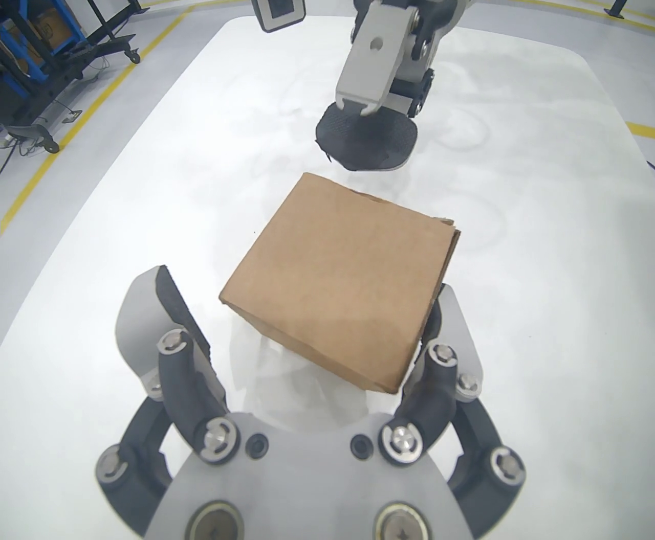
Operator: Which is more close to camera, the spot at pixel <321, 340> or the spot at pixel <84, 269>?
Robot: spot at pixel <321, 340>
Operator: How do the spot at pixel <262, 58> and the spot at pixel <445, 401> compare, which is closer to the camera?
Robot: spot at pixel <445, 401>
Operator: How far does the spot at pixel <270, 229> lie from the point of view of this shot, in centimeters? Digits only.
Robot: 11.5
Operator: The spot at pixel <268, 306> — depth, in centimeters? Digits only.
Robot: 9.8
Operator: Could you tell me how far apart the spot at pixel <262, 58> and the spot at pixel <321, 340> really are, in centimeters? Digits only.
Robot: 42.1
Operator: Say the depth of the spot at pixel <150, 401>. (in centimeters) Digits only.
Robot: 7.8
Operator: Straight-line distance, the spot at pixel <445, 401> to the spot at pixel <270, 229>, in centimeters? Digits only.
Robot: 9.4
